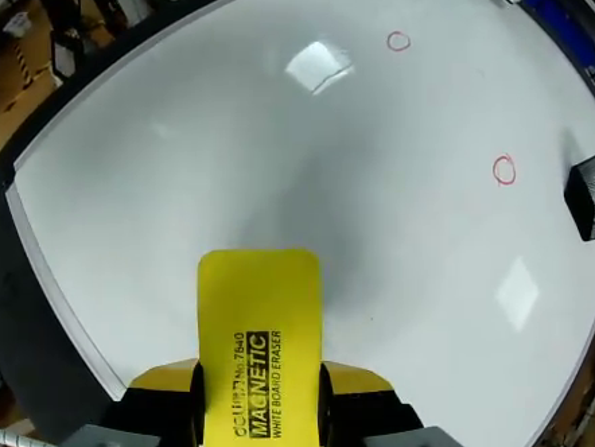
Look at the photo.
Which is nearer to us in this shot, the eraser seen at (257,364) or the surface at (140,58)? The eraser seen at (257,364)
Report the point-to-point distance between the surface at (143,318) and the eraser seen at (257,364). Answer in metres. 0.114m
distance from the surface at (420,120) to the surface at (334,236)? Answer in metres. 0.124m
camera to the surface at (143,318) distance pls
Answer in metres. 0.158m
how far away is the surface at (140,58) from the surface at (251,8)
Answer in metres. 0.119m
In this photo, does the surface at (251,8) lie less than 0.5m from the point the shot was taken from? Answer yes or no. Yes
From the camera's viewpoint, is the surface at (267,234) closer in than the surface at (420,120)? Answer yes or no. Yes
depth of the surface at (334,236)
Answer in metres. 0.181m
